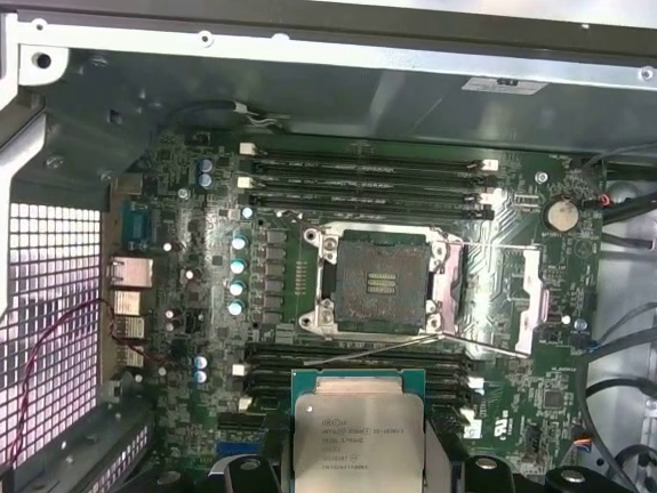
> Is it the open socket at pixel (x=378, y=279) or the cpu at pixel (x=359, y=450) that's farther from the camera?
open socket
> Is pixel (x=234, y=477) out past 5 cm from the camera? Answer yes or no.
Yes
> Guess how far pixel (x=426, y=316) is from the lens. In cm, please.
29.2
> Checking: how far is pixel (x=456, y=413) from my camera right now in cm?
28.0
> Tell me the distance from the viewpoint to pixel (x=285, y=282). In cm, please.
29.3
